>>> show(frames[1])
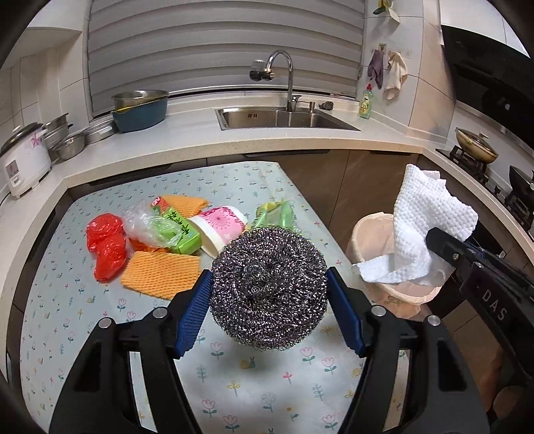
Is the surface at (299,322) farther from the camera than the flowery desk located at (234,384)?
no
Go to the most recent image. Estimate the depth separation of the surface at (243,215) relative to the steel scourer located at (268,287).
255 mm
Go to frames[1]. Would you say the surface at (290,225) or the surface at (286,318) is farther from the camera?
the surface at (290,225)
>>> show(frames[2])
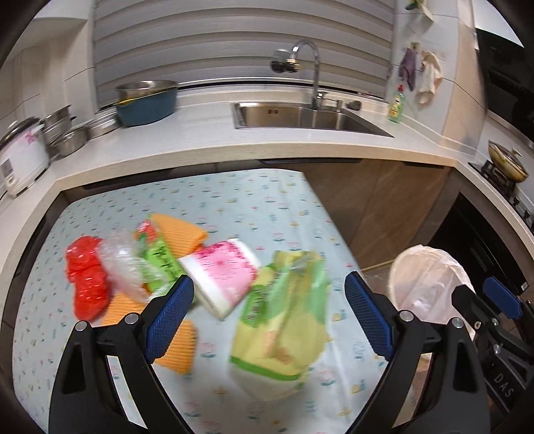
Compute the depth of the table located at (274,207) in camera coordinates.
381 mm
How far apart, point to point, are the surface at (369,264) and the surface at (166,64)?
1484 mm
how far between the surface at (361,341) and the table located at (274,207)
270 mm
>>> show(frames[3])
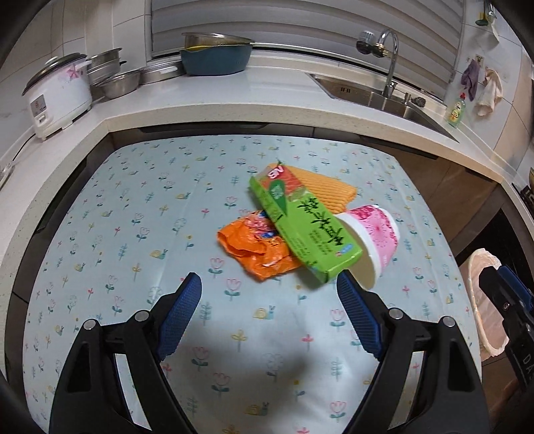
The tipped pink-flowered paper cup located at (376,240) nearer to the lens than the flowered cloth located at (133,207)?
yes
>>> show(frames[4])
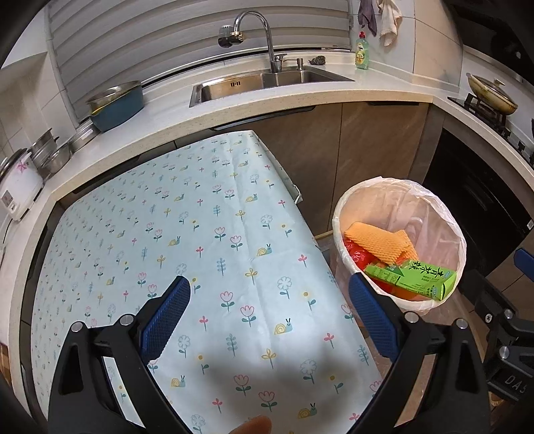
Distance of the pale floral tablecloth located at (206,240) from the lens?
276 mm
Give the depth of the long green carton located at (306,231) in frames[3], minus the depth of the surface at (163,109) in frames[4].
-379 mm
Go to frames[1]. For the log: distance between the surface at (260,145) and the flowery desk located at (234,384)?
566 mm
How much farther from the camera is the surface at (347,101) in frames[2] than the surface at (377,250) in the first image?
422 mm
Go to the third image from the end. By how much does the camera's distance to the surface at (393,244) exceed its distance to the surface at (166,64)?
269 mm
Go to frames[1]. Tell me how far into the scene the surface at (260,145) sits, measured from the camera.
575 mm
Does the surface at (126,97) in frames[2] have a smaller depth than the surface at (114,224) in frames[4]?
no
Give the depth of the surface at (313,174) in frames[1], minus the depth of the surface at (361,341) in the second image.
520 mm
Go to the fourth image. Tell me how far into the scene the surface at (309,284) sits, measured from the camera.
217 mm
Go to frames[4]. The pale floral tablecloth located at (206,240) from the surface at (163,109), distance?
577 mm
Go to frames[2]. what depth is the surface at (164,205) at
380 mm
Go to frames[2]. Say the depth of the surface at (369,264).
1031 mm
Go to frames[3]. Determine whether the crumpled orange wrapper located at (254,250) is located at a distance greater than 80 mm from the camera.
yes
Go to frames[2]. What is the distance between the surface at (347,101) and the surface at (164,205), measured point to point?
1039 mm
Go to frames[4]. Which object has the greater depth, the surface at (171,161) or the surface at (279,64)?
the surface at (279,64)
